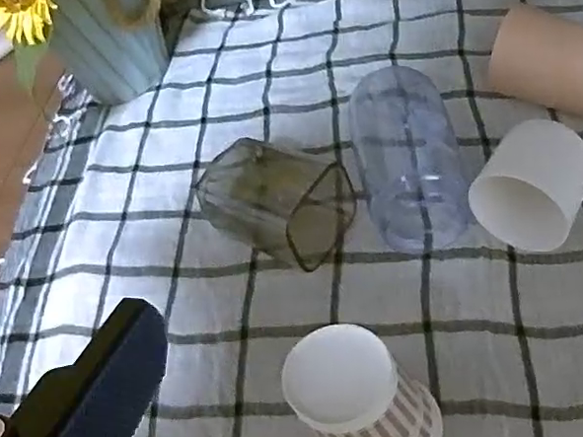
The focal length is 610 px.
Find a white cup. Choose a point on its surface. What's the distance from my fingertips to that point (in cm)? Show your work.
Where the fingertips would meet: at (388, 305), depth: about 12.9 cm
White cup: at (532, 187), depth: about 34.5 cm
Forward = object depth - fingertip depth = 34.5 - 12.9 = 21.6 cm
Right of the fingertips: about 8.5 cm
Down from the fingertips: about -0.7 cm
Total distance = sqrt(forward^2 + right^2 + down^2) = sqrt(21.6^2 + 8.5^2 + (-0.7)^2) = 23.2 cm
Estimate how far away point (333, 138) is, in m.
0.49
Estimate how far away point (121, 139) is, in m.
0.53
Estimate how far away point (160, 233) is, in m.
0.45
